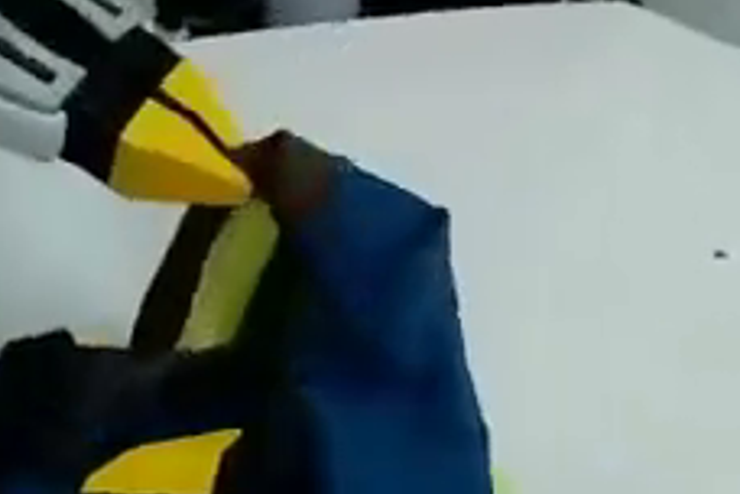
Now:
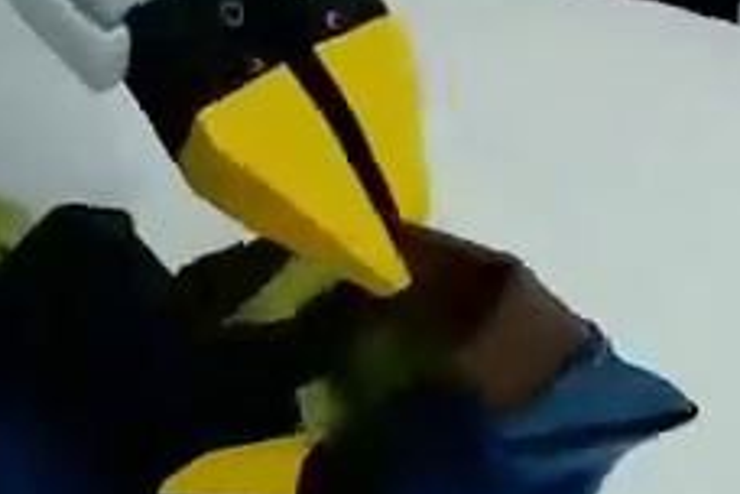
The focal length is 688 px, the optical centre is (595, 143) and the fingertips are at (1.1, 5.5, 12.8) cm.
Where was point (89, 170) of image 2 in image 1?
[25, 287]
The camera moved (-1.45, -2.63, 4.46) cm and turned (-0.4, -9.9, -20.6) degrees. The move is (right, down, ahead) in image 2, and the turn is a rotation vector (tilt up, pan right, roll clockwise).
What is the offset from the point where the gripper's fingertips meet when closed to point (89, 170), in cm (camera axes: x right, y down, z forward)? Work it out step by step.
Same point in image 1: (25, 287)
Lens distortion: too large to triangulate
Depth ≈ 23.1 cm
Right of the camera ≈ -21.2 cm
Down from the camera ≈ 1.1 cm
From the fingertips = (right, down, depth) − fingertips = (-21.2, 1.1, 23.1) − (1.1, 5.5, 12.8) = (-22.3, -4.4, 10.3) cm
Would closing now pinch that exact spot? no
